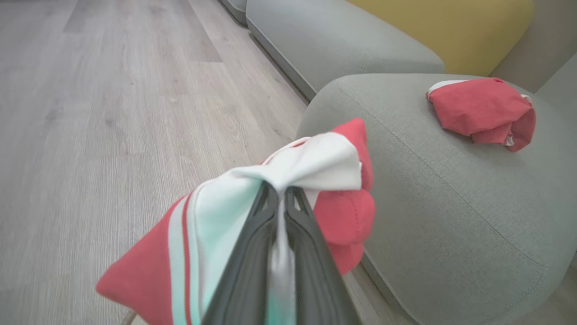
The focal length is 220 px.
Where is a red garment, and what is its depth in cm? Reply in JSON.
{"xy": [483, 109], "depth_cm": 35.0}
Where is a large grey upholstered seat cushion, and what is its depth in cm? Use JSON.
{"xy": [333, 41], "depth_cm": 85.7}
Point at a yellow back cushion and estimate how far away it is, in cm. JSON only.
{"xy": [471, 30], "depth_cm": 91.3}
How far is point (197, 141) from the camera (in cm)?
74.0
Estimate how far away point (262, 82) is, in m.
1.124
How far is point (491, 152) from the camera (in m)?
0.400
